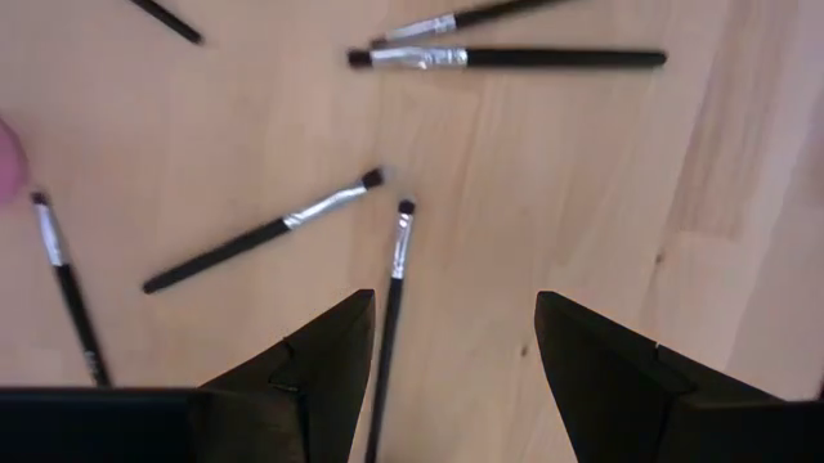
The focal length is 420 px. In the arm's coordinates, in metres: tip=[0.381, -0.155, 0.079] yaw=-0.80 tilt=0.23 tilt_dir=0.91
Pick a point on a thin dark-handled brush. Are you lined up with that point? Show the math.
Thin dark-handled brush: at (285, 224)
Going straight down, the gripper lands at: (444, 254)
Error right in the picture ≈ -0.074 m
Error up in the picture ≈ 0.015 m
Picture right, in the arm's axes = (cos(yaw), sin(yaw)) = (cos(-0.80), sin(-0.80)) = (0.697, -0.717)
Picture up, in the arm's axes = (-sin(yaw), cos(yaw)) = (0.717, 0.697)
Move = error right × picture right + error up × picture up = -0.074 × (0.697, -0.717) + 0.015 × (0.717, 0.697) = (-0.041, 0.064) m
Goal = tip + move = (0.381, -0.155) + (-0.041, 0.064) = (0.340, -0.091) m
Distance to move = √((-0.041)² + 0.064²) = 0.076 m
Lined up (within 0.02 m)? 0.076 ≥ 0.02, so no
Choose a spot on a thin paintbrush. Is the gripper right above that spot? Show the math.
Thin paintbrush: at (70, 288)
Going straight down, the gripper lands at: (444, 254)
Error right in the picture ≈ -0.187 m
Error up in the picture ≈ -0.018 m
Picture right, in the arm's axes = (cos(yaw), sin(yaw)) = (cos(-0.80), sin(-0.80)) = (0.697, -0.717)
Picture up, in the arm's axes = (-sin(yaw), cos(yaw)) = (0.717, 0.697)
Move = error right × picture right + error up × picture up = -0.187 × (0.697, -0.717) + (-0.018) × (0.717, 0.697) = (-0.143, 0.122) m
Goal = tip + move = (0.381, -0.155) + (-0.143, 0.122) = (0.238, -0.033) m
Distance to move = √((-0.143)² + 0.122²) = 0.188 m
Lined up (within 0.02 m)? 0.188 ≥ 0.02, so no
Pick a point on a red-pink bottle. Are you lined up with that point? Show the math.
Red-pink bottle: at (13, 161)
Going straight down, the gripper lands at: (444, 254)
Error right in the picture ≈ -0.202 m
Error up in the picture ≈ 0.044 m
Picture right, in the arm's axes = (cos(yaw), sin(yaw)) = (cos(-0.80), sin(-0.80)) = (0.697, -0.717)
Picture up, in the arm's axes = (-sin(yaw), cos(yaw)) = (0.717, 0.697)
Move = error right × picture right + error up × picture up = -0.202 × (0.697, -0.717) + 0.044 × (0.717, 0.697) = (-0.109, 0.176) m
Goal = tip + move = (0.381, -0.155) + (-0.109, 0.176) = (0.272, 0.021) m
Distance to move = √((-0.109)² + 0.176²) = 0.207 m
Lined up (within 0.02 m)? 0.207 ≥ 0.02, so no
